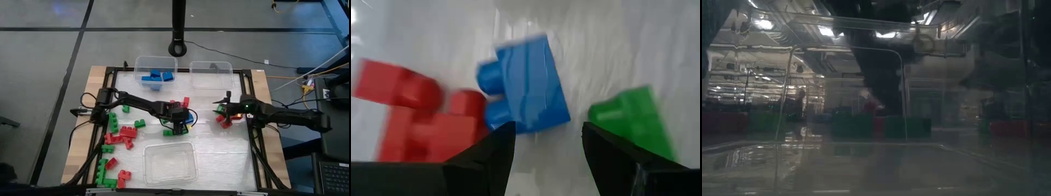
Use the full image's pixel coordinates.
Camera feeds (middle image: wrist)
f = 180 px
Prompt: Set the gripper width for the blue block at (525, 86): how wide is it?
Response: 0.053 m

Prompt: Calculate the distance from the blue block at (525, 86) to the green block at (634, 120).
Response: 0.073 m

